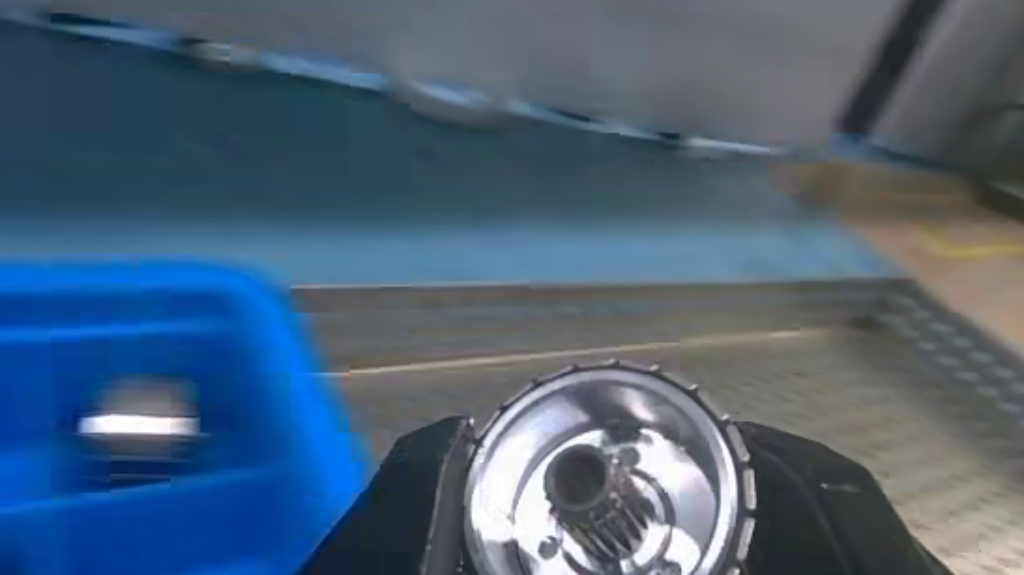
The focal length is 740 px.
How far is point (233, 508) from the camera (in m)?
0.186
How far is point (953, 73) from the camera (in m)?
0.883
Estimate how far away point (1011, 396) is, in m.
0.424
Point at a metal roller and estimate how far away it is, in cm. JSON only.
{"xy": [603, 517], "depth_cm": 9.2}
